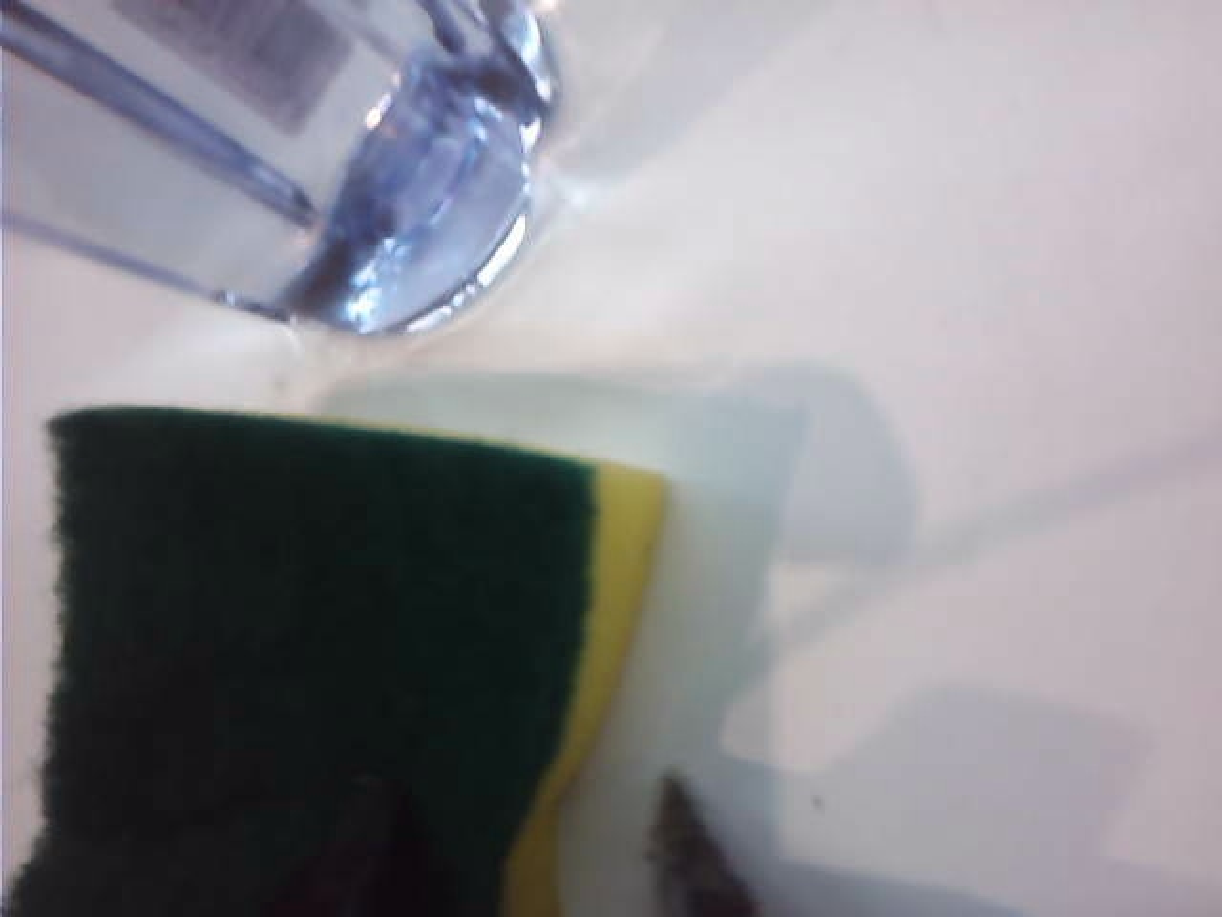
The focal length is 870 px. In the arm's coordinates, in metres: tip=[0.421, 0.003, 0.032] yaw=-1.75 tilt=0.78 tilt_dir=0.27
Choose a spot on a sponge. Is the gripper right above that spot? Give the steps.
Sponge: at (325, 621)
Spot straight below the gripper: (540, 793)
Offset right in the image: about -0.024 m
Offset up in the image: about 0.018 m
Image right, in the arm's axes = (cos(yaw), sin(yaw)) = (cos(-1.75), sin(-1.75)) = (-0.178, -0.984)
Image up, in the arm's axes = (-sin(yaw), cos(yaw)) = (0.984, -0.178)
Move = offset right * image right + offset up * image up = -0.024 * (-0.178, -0.984) + 0.018 * (0.984, -0.178) = (0.022, 0.020) m
New position = tip + move = (0.421, 0.003) + (0.022, 0.020) = (0.443, 0.023) m
Distance to move = sqrt(0.022^2 + 0.020^2) = 0.030 m
Lined up (within 0.02 m)? 0.030 >= 0.02, so no
